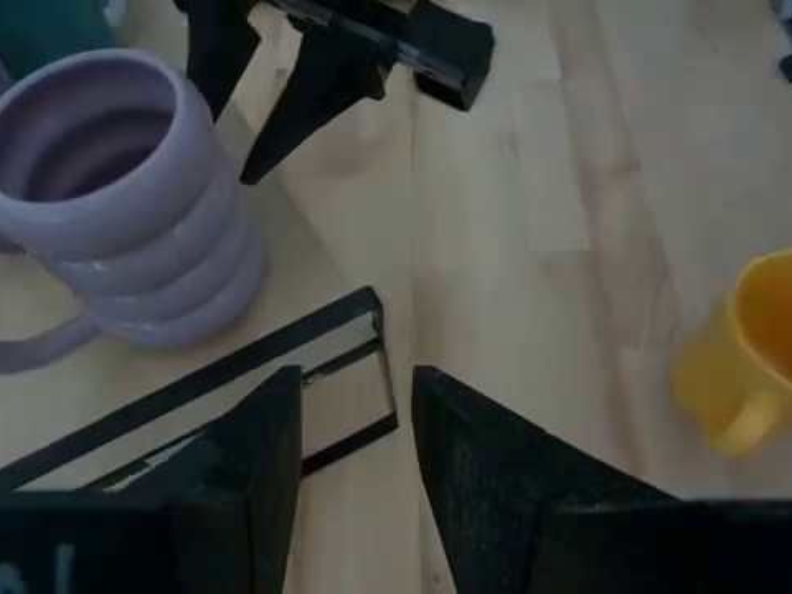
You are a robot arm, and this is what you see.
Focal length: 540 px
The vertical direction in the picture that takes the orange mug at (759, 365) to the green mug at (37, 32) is up.
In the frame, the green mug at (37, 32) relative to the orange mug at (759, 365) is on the left.
